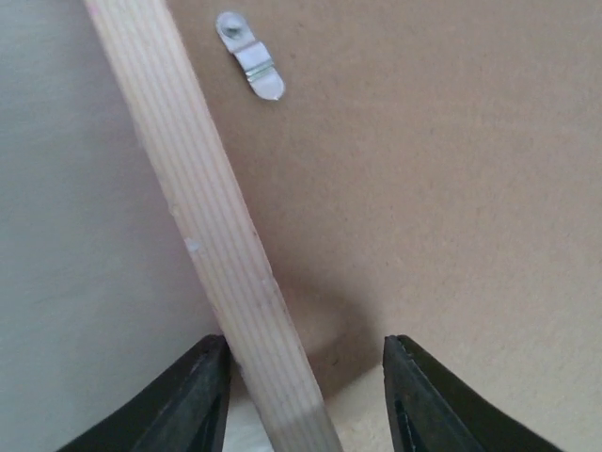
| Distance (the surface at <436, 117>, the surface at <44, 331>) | 127 mm |
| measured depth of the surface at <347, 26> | 111 mm |
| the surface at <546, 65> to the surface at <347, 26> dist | 81 mm |
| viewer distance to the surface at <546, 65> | 135 mm |
